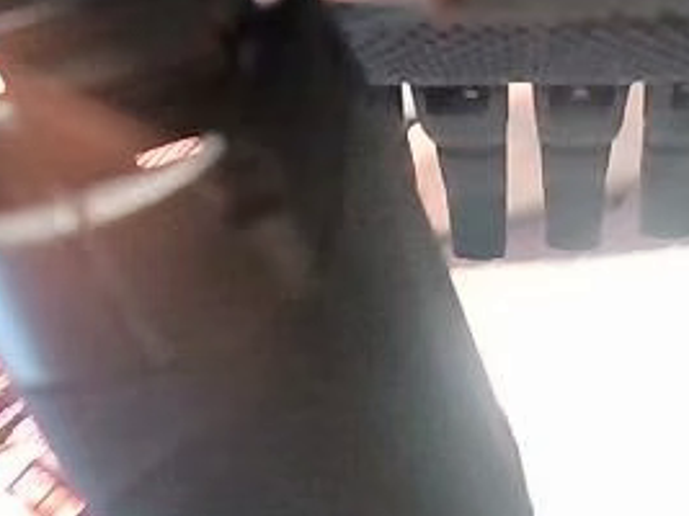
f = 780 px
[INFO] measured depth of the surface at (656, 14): 0.058 m
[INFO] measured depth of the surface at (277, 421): 0.063 m
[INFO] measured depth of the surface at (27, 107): 0.060 m
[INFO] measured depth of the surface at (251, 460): 0.064 m
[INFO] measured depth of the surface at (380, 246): 0.062 m
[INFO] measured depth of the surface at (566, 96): 0.102 m
